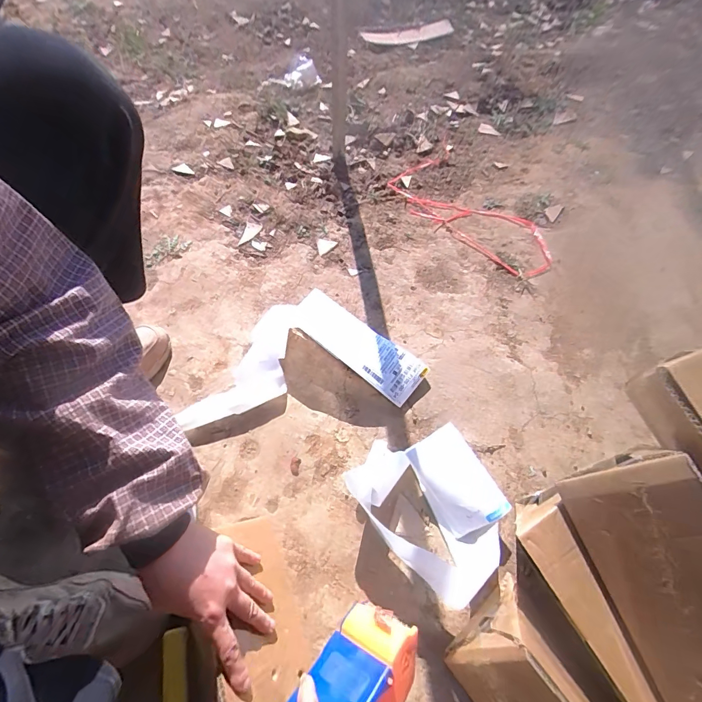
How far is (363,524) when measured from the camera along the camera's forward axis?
517 millimetres

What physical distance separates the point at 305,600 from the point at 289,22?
1.683 m

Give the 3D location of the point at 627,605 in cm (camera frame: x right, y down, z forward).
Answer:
(26.6, 24.4, 36.3)

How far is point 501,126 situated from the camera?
104.6cm

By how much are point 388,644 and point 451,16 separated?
184.4 cm

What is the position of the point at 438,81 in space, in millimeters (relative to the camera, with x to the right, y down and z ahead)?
(253, -781, 1098)

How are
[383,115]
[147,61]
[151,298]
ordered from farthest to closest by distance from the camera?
[147,61]
[383,115]
[151,298]

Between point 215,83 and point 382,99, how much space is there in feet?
1.902

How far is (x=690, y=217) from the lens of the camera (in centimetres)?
76.0

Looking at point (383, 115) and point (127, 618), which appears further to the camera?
point (383, 115)

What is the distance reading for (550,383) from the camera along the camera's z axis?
593 millimetres

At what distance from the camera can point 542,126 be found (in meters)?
0.979

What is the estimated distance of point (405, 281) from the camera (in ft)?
2.268

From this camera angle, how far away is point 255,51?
1.340 metres

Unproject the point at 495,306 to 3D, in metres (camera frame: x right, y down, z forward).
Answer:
(0.250, -0.077, 0.657)

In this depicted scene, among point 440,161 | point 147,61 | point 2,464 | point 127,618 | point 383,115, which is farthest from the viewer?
point 147,61

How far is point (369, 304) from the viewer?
2.201 ft

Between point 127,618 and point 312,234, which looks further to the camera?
point 312,234

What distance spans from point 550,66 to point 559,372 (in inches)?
40.45

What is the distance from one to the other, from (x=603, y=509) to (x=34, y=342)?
52.2 centimetres

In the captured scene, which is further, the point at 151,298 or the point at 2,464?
the point at 151,298

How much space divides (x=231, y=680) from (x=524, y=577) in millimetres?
368

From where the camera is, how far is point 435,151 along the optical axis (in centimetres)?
96.3
